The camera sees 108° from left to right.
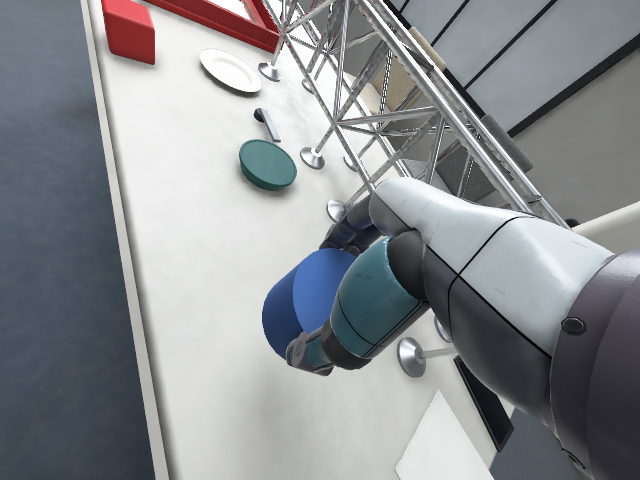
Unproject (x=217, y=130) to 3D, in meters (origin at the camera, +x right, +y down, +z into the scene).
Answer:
(-0.271, -0.289, 0.611)

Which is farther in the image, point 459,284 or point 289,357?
point 289,357

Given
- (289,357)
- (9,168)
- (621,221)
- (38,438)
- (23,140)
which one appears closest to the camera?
(289,357)

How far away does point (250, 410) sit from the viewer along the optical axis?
362 mm

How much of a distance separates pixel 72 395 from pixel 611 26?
3393 millimetres

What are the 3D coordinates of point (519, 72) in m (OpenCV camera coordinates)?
(1.617, -1.358, 1.873)

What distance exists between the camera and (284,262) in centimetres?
52.3

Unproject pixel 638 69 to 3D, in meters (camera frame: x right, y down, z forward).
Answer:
(2.042, -1.093, 1.481)

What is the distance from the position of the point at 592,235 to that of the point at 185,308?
2.745 ft

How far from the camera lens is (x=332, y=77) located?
1.21 m

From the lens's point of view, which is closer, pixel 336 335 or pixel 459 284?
pixel 459 284

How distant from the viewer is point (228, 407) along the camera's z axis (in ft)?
1.15

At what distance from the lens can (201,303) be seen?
398 mm

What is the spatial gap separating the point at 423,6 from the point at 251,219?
3188 mm

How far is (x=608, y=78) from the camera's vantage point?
157.4 cm

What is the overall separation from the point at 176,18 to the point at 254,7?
48.6 cm

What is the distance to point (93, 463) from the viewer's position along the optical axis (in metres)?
0.71

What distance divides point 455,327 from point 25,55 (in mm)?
2158

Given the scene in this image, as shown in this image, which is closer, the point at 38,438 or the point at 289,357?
the point at 289,357

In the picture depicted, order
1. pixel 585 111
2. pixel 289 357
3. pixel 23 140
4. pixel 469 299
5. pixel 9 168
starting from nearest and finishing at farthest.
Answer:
pixel 469 299, pixel 289 357, pixel 9 168, pixel 23 140, pixel 585 111

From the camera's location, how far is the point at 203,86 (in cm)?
66.5

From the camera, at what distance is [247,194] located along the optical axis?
1.839 ft

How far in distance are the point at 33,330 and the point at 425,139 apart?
311.2 cm
